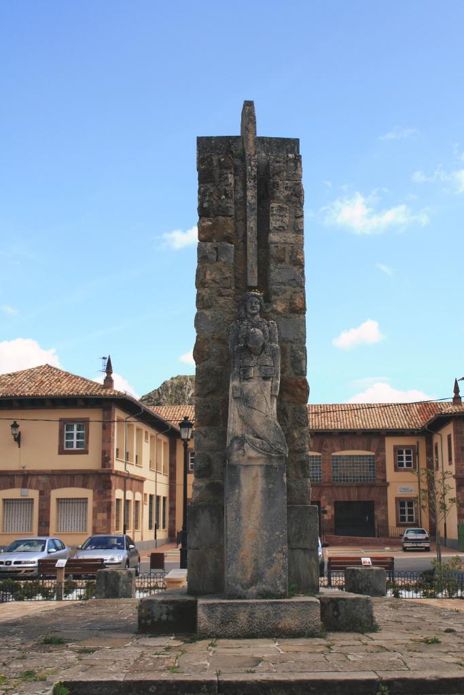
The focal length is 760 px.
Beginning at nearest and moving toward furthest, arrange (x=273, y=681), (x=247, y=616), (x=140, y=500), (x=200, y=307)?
(x=273, y=681)
(x=247, y=616)
(x=200, y=307)
(x=140, y=500)

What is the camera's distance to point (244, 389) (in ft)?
26.7

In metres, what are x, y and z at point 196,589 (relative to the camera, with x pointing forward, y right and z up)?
(8.34, -0.39, -2.64)

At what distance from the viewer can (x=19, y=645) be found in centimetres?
721

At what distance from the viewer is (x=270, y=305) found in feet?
29.5

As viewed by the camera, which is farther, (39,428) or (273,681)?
(39,428)

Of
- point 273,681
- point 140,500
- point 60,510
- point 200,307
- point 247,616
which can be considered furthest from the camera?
point 140,500

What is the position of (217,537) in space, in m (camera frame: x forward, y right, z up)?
(8.39, -0.16, -2.09)

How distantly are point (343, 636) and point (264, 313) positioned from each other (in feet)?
11.8

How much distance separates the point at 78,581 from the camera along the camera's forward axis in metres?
18.4

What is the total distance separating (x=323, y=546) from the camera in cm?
2066

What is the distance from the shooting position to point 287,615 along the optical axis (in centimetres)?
723

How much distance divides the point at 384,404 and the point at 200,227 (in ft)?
142

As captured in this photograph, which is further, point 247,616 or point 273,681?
point 247,616

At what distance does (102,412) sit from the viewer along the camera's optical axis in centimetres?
3359

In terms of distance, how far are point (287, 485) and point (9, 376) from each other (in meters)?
30.0

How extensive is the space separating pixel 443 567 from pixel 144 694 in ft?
39.1

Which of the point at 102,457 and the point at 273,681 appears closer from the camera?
the point at 273,681

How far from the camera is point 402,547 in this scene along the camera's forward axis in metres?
39.0

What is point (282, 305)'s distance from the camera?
901cm

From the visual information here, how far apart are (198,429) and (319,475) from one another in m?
39.4

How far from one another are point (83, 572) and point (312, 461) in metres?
31.5

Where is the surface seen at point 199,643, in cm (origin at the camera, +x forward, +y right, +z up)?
(696, -30, -270)
